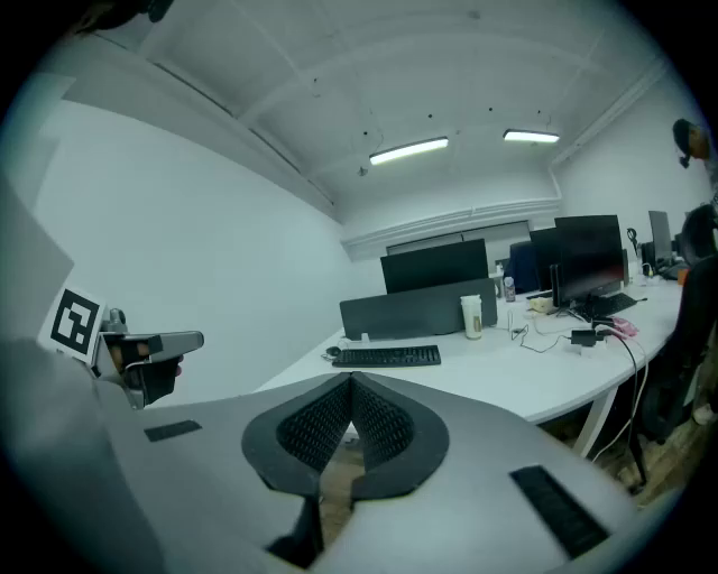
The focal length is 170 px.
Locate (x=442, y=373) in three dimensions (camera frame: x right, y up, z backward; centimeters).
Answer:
(27.9, -28.8, -49.0)

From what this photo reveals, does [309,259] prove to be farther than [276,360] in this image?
Yes

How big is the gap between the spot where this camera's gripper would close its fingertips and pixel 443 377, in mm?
515

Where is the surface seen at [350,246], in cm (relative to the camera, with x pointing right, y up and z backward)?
(-17.0, 96.3, -393.8)

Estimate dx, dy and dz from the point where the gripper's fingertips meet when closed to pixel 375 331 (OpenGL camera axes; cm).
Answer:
(10.4, -19.5, -81.6)

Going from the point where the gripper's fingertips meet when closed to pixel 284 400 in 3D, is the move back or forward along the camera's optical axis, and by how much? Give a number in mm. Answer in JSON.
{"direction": "back", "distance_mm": 40}

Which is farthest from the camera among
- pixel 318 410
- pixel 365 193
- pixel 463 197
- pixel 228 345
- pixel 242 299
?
pixel 365 193

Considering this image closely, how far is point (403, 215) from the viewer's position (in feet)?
11.338

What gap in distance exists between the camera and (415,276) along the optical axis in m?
0.962

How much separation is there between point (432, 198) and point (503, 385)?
3.790 metres

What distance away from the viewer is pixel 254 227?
149.6cm

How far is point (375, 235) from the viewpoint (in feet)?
11.928

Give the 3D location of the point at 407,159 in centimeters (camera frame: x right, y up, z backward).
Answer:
(99.4, 253.0, -284.5)

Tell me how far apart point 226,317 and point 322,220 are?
7.987ft

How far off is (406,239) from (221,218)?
3392 mm

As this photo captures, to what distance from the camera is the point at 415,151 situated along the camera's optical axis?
211.2 centimetres

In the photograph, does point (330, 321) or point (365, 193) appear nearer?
point (330, 321)

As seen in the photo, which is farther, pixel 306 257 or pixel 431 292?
pixel 306 257

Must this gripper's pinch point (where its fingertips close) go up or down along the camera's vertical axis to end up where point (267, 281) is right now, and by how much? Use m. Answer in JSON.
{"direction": "up", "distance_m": 0.100}

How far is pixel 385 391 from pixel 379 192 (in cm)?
415.3

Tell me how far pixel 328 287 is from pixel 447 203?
2.986 m

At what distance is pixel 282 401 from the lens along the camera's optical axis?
0.066m

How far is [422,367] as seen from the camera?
56.2 cm

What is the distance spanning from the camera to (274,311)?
1549mm

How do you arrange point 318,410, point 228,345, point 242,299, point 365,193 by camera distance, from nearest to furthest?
point 318,410 → point 228,345 → point 242,299 → point 365,193

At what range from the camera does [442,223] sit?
128.12 inches

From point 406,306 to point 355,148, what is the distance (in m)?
3.085
